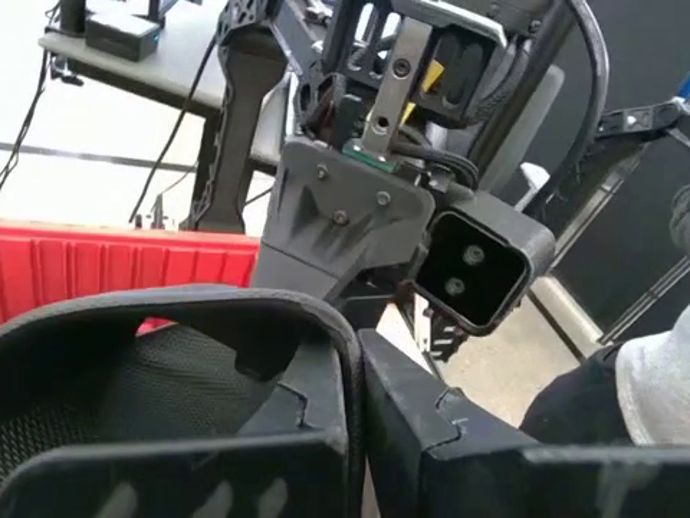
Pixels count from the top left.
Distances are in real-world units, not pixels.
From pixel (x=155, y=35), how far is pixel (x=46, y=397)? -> A string stretched from pixel (x=155, y=35) to pixel (x=46, y=397) would measure 994 mm.
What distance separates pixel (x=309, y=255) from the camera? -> Pixel (x=309, y=255) appears at a camera distance of 199 mm.
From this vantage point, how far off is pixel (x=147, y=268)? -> Pixel (x=147, y=268) lies at roughly 459 mm from the camera.
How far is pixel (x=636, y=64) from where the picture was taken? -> Along the camera's viewing axis, pixel (x=636, y=64) is 2311 mm out.
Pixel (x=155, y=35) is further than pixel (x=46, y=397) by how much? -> In this image, pixel (x=155, y=35) is behind pixel (x=46, y=397) by roughly 804 mm.
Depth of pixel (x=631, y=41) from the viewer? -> Relative to the camera, pixel (x=631, y=41) sits at a depth of 2329 mm.
